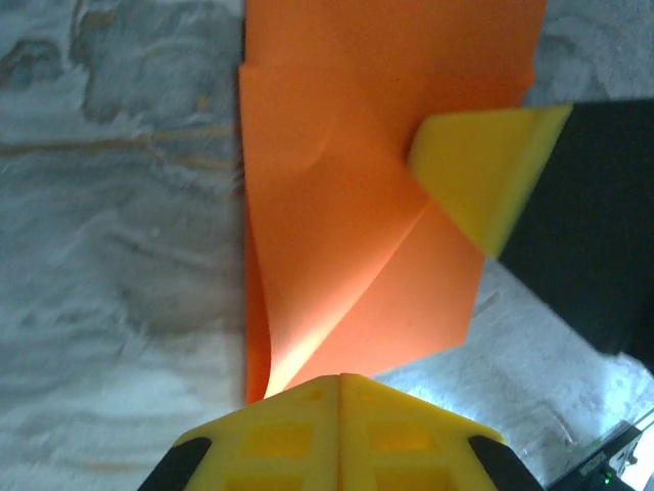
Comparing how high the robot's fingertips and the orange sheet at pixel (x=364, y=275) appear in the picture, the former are lower.
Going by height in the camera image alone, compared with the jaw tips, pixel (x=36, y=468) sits lower.
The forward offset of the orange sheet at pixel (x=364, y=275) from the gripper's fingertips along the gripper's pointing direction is 3.5 cm.
